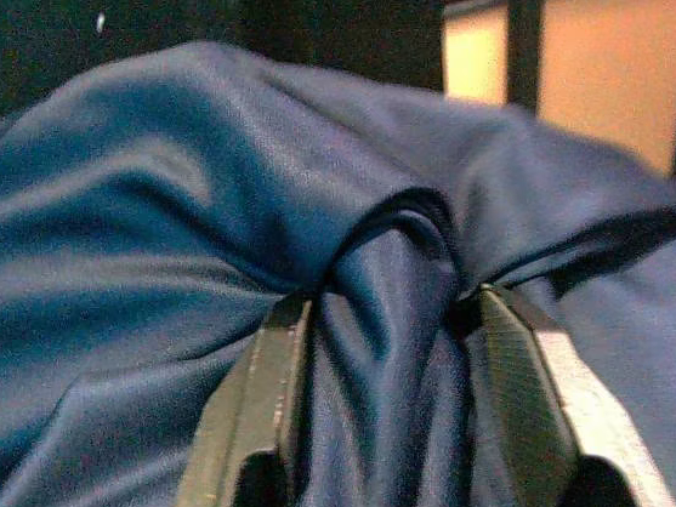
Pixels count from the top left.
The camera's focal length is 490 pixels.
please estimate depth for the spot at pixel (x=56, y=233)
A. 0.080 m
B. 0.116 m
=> B
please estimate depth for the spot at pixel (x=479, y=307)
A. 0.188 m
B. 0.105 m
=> B
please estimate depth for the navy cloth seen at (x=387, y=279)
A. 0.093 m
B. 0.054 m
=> A
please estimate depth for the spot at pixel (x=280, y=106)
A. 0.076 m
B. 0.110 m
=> B
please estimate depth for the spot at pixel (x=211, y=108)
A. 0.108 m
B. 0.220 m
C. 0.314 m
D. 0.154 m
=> A
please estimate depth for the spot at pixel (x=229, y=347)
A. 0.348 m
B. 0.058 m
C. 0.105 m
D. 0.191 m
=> C
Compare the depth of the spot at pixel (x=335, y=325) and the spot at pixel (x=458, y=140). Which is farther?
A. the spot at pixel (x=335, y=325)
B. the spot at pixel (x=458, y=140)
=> B
